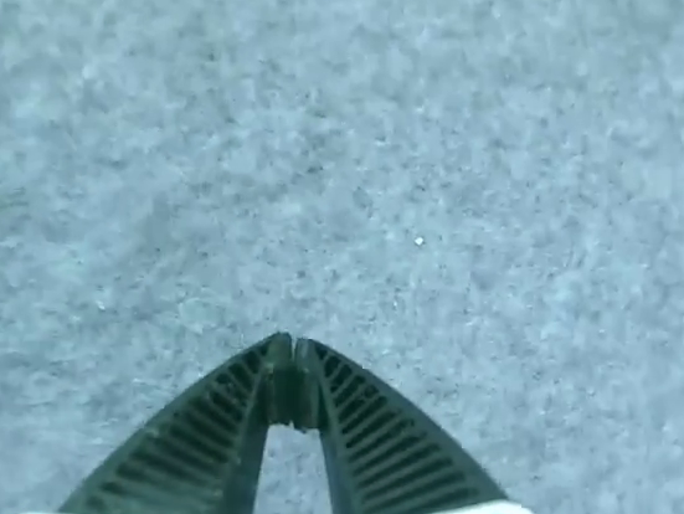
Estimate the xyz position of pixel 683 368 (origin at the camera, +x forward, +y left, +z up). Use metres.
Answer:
(0.164, -0.099, -0.032)

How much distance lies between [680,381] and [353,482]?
0.123 meters

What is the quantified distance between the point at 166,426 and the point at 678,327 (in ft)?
0.474

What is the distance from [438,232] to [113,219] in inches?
3.38

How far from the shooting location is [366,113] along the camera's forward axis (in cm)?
15.1

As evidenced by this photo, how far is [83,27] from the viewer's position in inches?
5.56

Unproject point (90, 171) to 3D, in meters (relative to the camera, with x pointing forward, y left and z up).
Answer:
(0.142, 0.064, 0.022)

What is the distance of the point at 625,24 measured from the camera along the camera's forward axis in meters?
0.161

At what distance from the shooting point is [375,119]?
0.151m

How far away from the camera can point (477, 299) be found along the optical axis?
15.6 cm

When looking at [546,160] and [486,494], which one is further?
[546,160]

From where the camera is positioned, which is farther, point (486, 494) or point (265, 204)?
point (265, 204)

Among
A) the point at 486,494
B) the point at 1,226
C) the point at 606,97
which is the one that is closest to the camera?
the point at 486,494

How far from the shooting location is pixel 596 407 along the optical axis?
0.161m

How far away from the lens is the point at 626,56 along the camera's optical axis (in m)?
0.161

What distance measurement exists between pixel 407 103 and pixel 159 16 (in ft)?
0.224

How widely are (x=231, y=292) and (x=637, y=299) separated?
115 mm

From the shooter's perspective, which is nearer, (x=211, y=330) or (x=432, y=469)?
(x=432, y=469)

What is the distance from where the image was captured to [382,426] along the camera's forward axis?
0.100 metres

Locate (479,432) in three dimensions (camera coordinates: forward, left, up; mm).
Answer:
(157, -38, -49)

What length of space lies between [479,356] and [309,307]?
4.9 cm

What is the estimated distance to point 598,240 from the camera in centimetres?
16.0

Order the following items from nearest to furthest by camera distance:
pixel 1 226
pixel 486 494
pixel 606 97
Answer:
pixel 486 494 → pixel 1 226 → pixel 606 97
